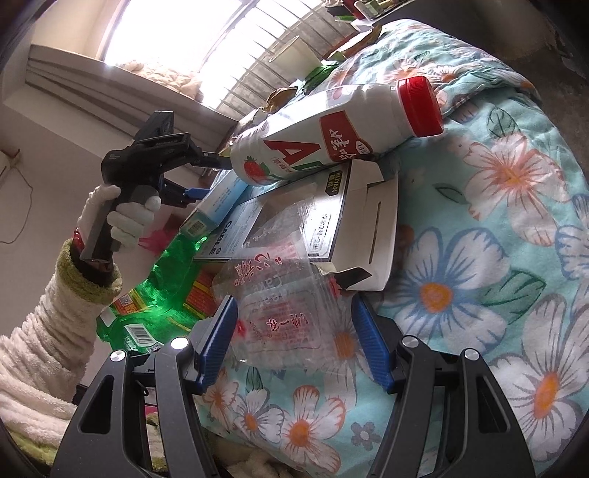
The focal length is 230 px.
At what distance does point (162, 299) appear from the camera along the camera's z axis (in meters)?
0.252

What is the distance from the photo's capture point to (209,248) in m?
0.231

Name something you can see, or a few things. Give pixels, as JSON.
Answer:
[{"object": "blown-out window", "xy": [191, 40]}]

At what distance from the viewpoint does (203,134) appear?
134.8 cm

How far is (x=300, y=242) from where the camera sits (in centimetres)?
13.8

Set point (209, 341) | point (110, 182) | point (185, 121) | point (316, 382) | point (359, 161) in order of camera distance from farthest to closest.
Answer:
point (185, 121)
point (110, 182)
point (359, 161)
point (316, 382)
point (209, 341)

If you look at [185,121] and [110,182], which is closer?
[110,182]

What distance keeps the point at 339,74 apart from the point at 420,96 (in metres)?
0.208

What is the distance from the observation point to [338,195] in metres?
0.140

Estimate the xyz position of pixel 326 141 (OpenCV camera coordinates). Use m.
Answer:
(0.024, -0.069, 0.141)

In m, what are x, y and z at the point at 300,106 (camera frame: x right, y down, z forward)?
(0.007, -0.105, 0.151)

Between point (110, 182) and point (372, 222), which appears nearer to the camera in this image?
point (372, 222)

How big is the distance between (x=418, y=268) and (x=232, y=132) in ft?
4.562

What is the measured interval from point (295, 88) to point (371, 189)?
13.87 inches

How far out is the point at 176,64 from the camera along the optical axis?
1419mm

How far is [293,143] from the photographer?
0.517ft

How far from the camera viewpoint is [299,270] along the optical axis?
0.424 ft

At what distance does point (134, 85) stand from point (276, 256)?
5.021ft
